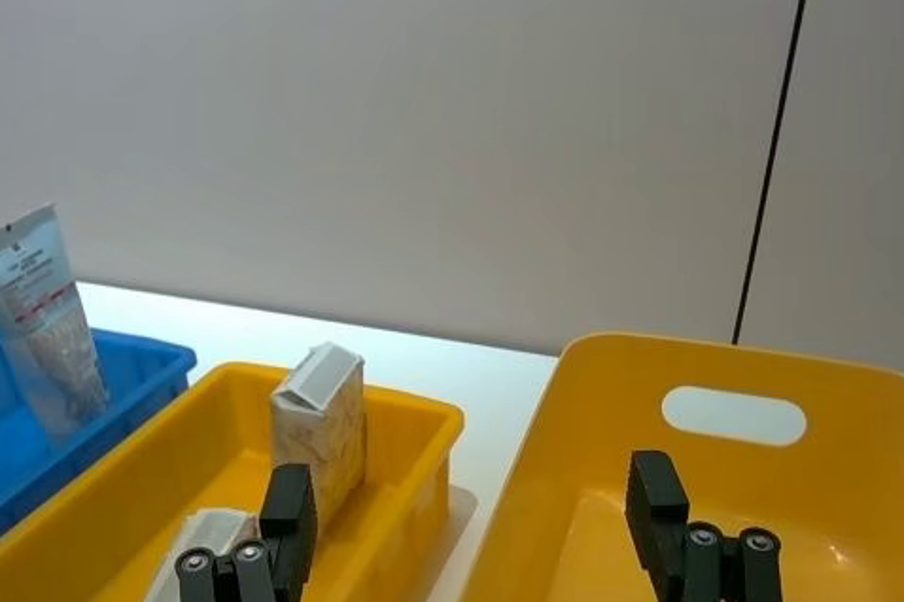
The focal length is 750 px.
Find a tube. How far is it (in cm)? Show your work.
Position in the image: (16, 267)
Edge pixels: (4, 347), (82, 310)
Size in the image = √((82 - 4)² + (347 - 310)²) = 86 px
Physical size ≈ 5.1 cm
Depth = focal length · physical size / size in the image = 750 · 5.1 / 86 = 44.5 cm
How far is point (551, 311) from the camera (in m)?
0.654
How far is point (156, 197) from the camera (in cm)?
71.8
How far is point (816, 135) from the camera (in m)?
0.514
